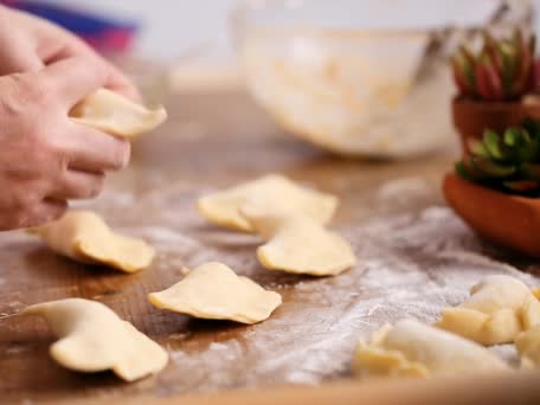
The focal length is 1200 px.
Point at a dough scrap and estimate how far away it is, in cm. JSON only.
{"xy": [420, 353], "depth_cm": 54.3}
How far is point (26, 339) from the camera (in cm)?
59.3
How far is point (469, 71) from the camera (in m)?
0.795
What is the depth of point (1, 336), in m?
0.595
